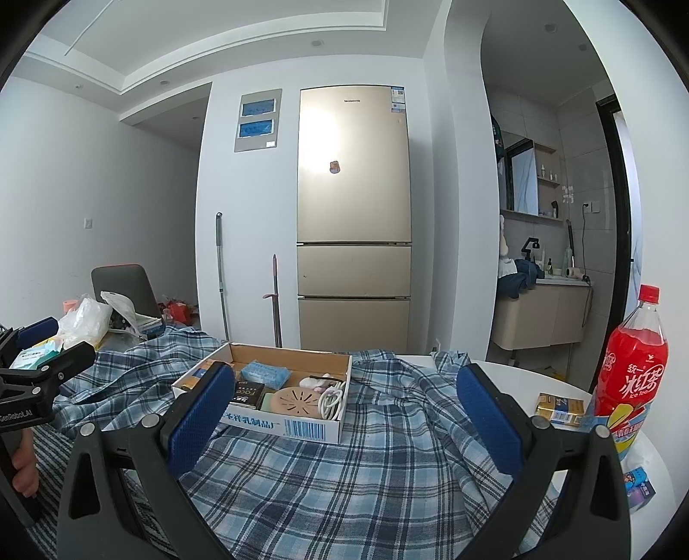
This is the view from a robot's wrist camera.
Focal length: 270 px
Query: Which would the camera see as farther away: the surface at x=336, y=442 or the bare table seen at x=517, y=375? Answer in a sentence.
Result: In this photo, of the surface at x=336, y=442 and the bare table seen at x=517, y=375, the more distant one is the bare table seen at x=517, y=375.
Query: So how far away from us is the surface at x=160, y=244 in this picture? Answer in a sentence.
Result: In camera coordinates, the surface at x=160, y=244 has a depth of 271.3 centimeters.
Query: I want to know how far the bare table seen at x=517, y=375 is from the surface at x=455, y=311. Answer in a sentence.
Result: The surface at x=455, y=311 lies at a distance from the bare table seen at x=517, y=375 of about 88.5 centimeters.
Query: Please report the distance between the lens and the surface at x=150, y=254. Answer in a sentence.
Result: The surface at x=150, y=254 lies at roughly 256.9 centimeters from the camera.
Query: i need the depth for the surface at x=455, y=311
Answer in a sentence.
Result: The surface at x=455, y=311 is at a depth of 126.6 centimeters.
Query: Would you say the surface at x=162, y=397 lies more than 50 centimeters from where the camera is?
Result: No
